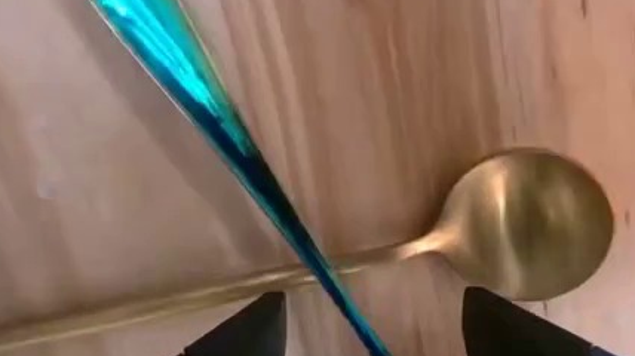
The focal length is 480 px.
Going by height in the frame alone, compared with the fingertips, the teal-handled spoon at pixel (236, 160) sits higher.
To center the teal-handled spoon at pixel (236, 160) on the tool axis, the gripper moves 0.033 meters to the left and 0.030 meters up.
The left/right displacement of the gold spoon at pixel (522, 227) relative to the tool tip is 0.037 meters to the right.
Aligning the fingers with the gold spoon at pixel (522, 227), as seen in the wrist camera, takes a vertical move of 0.014 meters up.
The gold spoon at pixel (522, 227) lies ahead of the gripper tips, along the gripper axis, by 0.014 meters.
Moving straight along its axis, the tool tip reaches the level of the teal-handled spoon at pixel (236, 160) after 0.015 meters.
